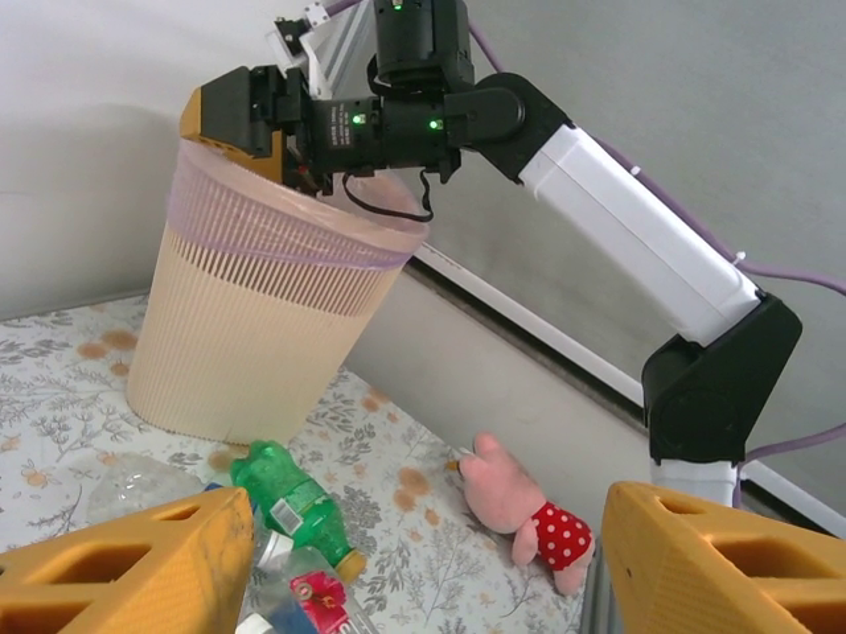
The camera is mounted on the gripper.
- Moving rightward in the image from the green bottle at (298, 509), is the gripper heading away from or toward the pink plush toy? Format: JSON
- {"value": "toward"}
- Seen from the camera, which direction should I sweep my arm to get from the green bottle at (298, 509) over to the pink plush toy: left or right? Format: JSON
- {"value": "right"}
